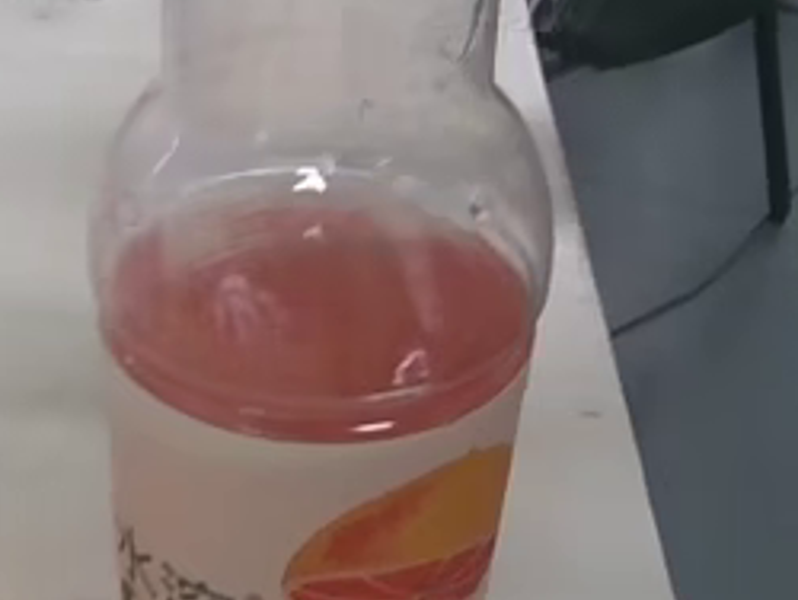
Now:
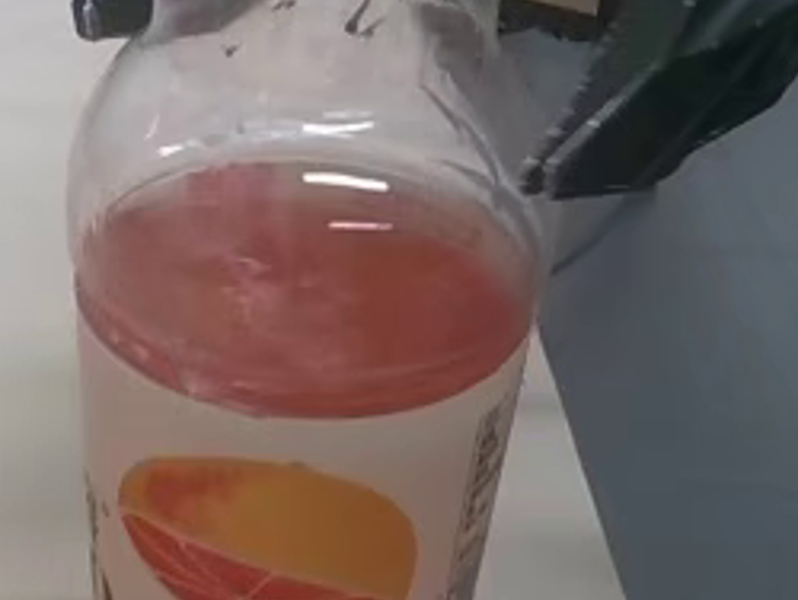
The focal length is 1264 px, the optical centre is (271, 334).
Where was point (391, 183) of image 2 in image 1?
[392, 218]
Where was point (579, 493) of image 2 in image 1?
[630, 525]
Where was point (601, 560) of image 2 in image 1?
[646, 592]
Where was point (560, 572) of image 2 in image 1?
out of view
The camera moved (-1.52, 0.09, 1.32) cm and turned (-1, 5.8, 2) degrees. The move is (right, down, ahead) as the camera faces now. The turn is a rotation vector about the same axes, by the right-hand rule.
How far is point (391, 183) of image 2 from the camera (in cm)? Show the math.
Match in image 1: (392, 218)
Lens distortion: small
Without the rotation = (392, 218) rotated by (1, -5.8, -2) degrees = (259, 194)
Shift in x = 259 − 391 = -132 px
Pixels from centre = 259 − 271 = -12 px
Depth = (focal length × move right − pixels from centre × move ahead) ÷ shift = (1264 × (-1.52) − (-12) × 1.32) ÷ (-132) = (-1921.28 − (-15.84)) ÷ (-132) = -1905.44 ÷ (-132) = 14.4 cm
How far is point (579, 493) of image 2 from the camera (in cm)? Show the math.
Match in image 1: (630, 525)
Lens distortion: small
Without the rotation = (630, 525) rotated by (1, -5.8, -2) degrees = (500, 488)
Shift in x = 500 − 579 = -79 px
Pixels from centre = 500 − 271 = 229 px
Depth = (focal length × move right − pixels from centre × move ahead) ÷ shift = (1264 × (-1.52) − 229 × 1.32) ÷ (-79) = (-1921.28 − 302.28) ÷ (-79) = -2223.56 ÷ (-79) = 28.1 cm
